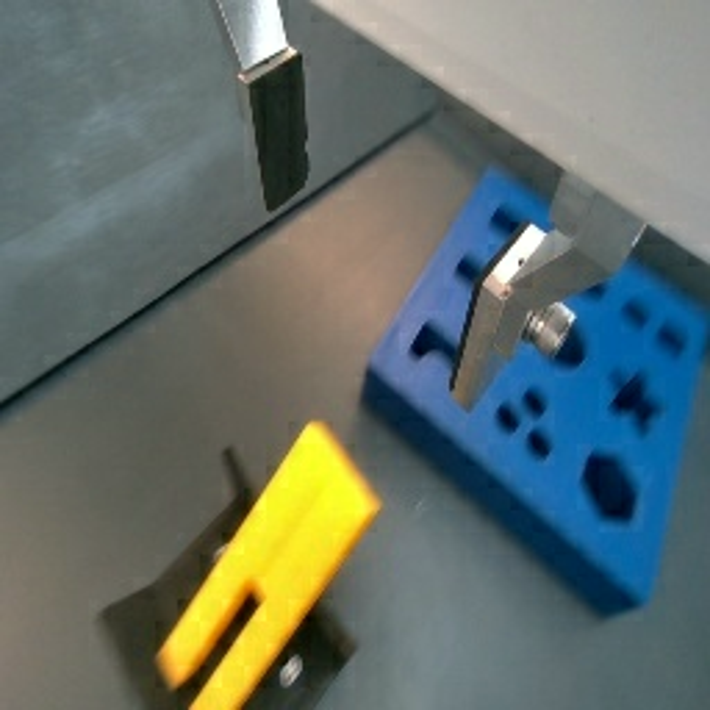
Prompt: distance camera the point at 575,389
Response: 0.35 m, roughly.

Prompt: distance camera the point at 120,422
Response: 0.35 m, roughly.

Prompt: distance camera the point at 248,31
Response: 0.13 m, roughly.

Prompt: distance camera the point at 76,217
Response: 0.36 m, roughly.

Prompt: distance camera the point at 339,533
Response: 0.23 m, roughly.

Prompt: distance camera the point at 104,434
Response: 0.35 m, roughly.

